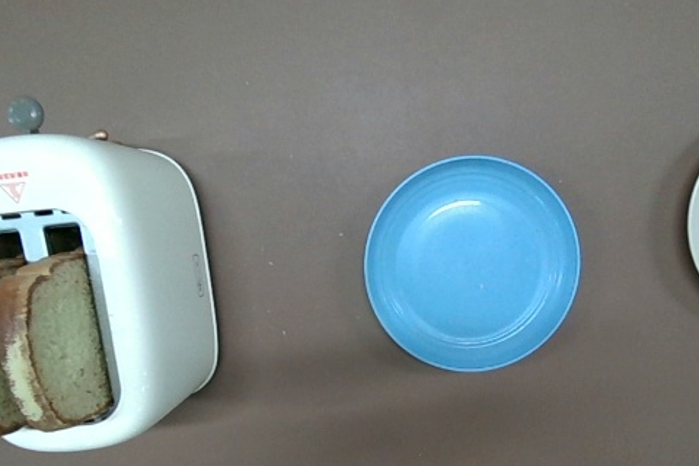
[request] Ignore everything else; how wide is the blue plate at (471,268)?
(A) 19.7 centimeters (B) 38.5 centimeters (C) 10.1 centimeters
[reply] (A)
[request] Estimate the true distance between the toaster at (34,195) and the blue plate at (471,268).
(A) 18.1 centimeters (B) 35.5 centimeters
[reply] (B)
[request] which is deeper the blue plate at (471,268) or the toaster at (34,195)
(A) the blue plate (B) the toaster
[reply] (A)
